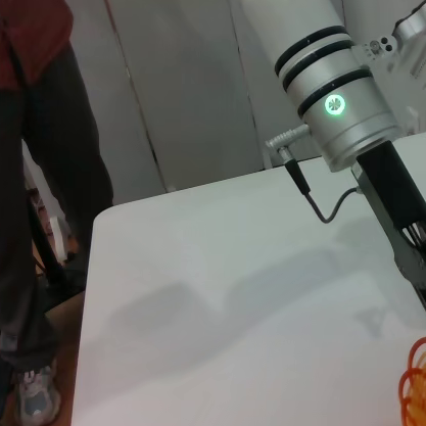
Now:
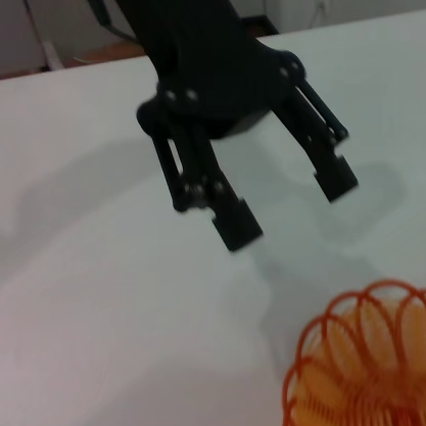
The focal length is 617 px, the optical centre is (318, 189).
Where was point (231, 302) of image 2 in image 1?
[351, 351]
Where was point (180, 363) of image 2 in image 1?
[312, 398]
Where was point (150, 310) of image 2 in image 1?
[285, 359]
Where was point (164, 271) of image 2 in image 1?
[294, 330]
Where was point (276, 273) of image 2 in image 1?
[388, 327]
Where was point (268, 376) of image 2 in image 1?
[387, 407]
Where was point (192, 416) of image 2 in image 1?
out of view
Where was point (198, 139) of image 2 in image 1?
moved
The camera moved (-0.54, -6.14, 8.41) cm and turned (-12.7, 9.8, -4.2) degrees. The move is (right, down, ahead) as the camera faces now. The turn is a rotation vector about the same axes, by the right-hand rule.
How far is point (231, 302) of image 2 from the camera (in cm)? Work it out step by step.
Match in image 1: (351, 351)
Lens distortion: small
Without the rotation = (351, 351) rotated by (12.7, -9.8, 4.2) degrees = (239, 209)
Parallax in y = 209 - 302 = -93 px
Pixels from centre = 209 - 189 = 20 px
Depth = (focal length * move down - pixels from centre * move ahead) / parallax = (617 * (-6.14) - 20 * 8.41) / (-93) = (-3788.38 - 168.2) / (-93) = -3956.58 / (-93) = 42.5 cm
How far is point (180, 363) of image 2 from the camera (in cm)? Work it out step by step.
Match in image 1: (312, 398)
Lens distortion: small
Without the rotation = (312, 398) rotated by (12.7, -9.8, 4.2) degrees = (198, 251)
Parallax in y = 251 - 363 = -112 px
Pixels from centre = 251 - 189 = 62 px
Depth = (focal length * move down - pixels from centre * move ahead) / parallax = (617 * (-6.14) - 62 * 8.41) / (-112) = (-3788.38 - 521.42) / (-112) = -4309.8 / (-112) = 38.5 cm
